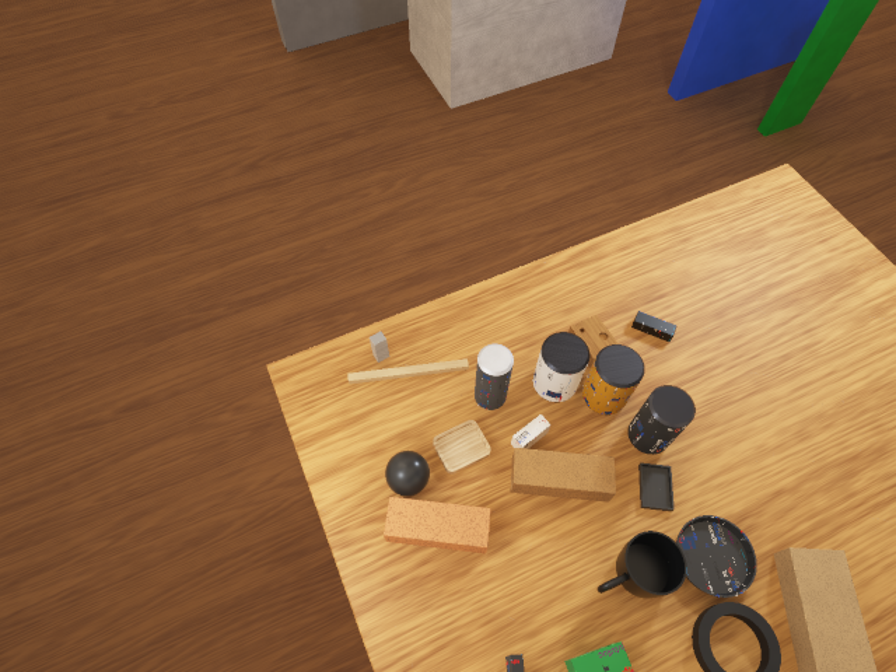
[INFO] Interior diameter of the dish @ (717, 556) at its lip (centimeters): 11 cm
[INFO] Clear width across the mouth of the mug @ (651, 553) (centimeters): 8 cm
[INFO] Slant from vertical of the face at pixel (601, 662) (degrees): 90°
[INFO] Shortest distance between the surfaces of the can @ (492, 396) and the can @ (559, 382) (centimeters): 5 cm
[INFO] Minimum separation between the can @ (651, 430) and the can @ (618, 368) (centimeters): 2 cm
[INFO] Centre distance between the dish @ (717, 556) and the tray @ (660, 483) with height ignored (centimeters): 12 cm
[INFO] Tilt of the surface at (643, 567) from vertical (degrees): 90°
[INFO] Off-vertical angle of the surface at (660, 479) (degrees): 90°
